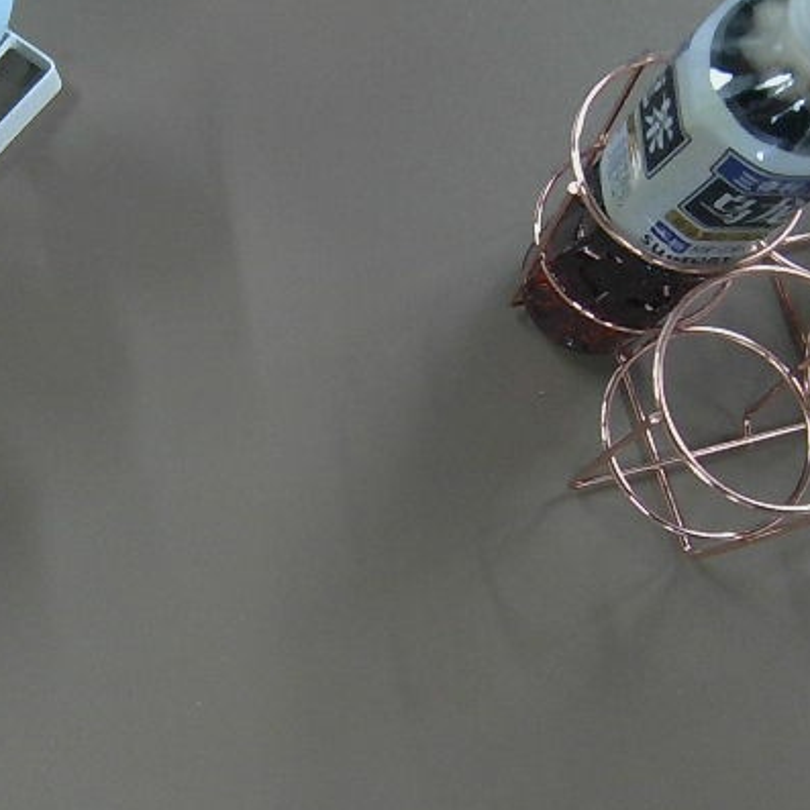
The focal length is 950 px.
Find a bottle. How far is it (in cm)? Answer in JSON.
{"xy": [764, 107], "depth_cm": 26.0}
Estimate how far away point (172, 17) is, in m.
0.463
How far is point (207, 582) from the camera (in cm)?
40.5
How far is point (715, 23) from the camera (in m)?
0.269
